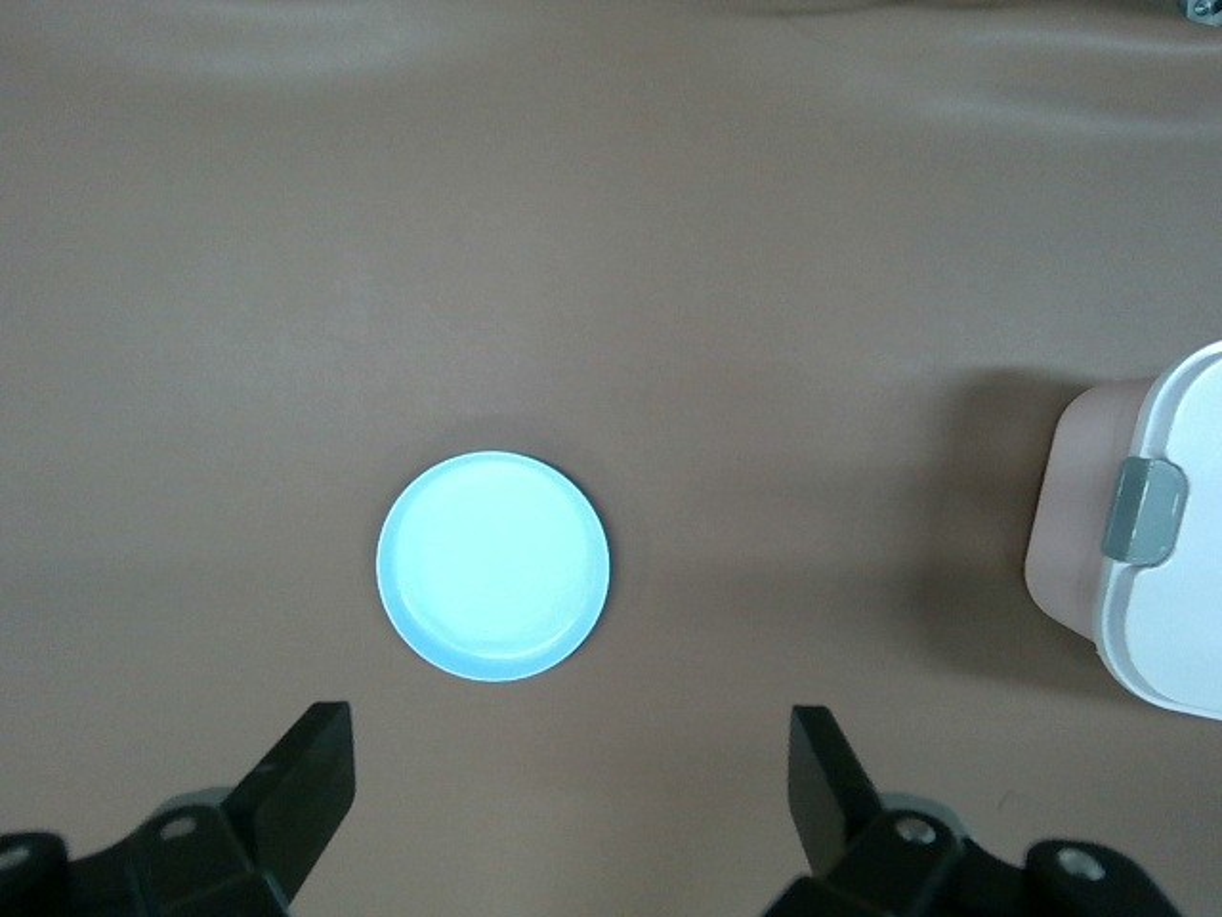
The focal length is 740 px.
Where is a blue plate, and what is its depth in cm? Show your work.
Pixel: (493, 558)
Edge pixels: (377, 566), (608, 566)
Apparent size = 608 − 377 = 231 px
Real size ≈ 18.7 cm
Depth = focal length × real size ÷ apparent size = 740 × 18.7 ÷ 231 = 59.9 cm
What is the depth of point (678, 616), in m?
0.612
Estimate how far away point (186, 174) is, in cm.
58.6
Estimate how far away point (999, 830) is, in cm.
62.5
